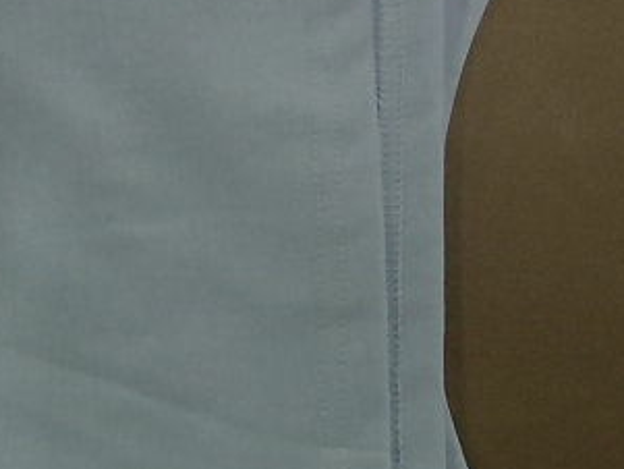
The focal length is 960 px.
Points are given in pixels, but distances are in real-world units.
Measured point to point, the point at <241, 160> and the point at <115, 312> are 0.060 meters apart.
From the lens, the point at <206, 119> is about 0.297 meters away.
The straight-line distance between the point at <206, 119> and the point at <345, 204> is 0.050 meters.
The point at <438, 144> and the point at <247, 21> sit about 0.070 meters from each other.
From where the picture was taken, the point at <241, 160> is about 0.295 meters away.
